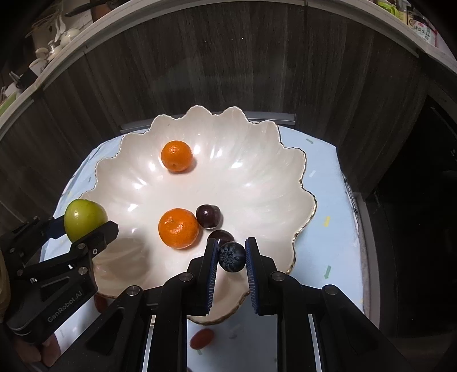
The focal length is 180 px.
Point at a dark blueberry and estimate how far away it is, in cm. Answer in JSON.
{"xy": [232, 253], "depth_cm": 11.6}
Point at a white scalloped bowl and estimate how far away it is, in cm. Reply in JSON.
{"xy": [243, 171], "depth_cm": 24.7}
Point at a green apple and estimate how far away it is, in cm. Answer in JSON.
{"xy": [84, 216], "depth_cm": 11.0}
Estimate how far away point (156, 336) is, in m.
0.04
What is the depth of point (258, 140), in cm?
22.8
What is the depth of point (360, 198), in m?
0.68
